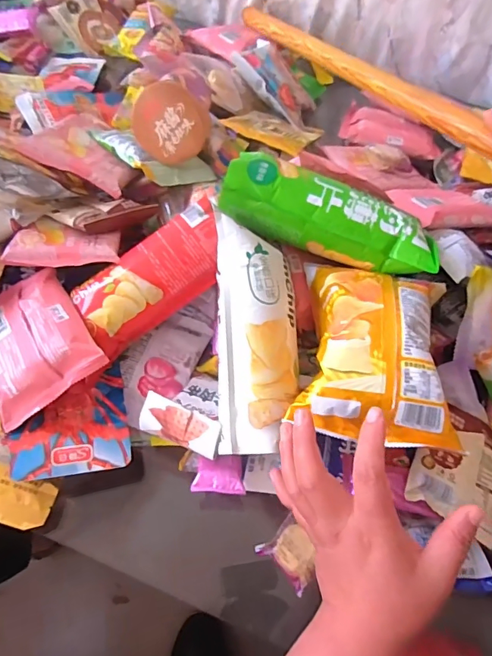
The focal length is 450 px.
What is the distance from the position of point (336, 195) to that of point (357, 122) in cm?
28.8

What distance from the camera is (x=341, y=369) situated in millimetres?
347

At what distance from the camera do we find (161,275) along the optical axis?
431 millimetres

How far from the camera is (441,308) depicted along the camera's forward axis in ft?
1.516

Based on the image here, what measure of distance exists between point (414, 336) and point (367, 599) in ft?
0.646

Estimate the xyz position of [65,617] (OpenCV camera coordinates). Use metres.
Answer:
(-0.320, 0.518, 0.764)

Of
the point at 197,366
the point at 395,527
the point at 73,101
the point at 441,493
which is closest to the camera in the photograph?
the point at 395,527

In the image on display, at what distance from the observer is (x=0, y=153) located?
1.467 ft

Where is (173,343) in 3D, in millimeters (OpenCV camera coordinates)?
(-77, 20, 481)

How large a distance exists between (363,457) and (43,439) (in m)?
0.281

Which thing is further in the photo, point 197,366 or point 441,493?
point 197,366

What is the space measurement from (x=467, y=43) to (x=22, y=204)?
65.3cm

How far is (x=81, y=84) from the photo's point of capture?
2.235 ft

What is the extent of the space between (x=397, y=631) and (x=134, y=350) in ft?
1.110

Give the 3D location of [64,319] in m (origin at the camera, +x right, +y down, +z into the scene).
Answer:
(-0.164, -0.005, 0.414)

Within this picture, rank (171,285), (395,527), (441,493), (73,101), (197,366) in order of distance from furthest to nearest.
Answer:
1. (73,101)
2. (197,366)
3. (171,285)
4. (441,493)
5. (395,527)

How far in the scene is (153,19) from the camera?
2.219 ft

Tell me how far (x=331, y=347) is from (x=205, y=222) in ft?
0.575

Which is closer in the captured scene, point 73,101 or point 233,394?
point 233,394

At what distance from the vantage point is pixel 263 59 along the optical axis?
615 millimetres

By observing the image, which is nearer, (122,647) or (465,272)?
(465,272)

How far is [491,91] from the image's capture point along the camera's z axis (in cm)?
71.0

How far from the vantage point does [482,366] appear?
1.391 feet
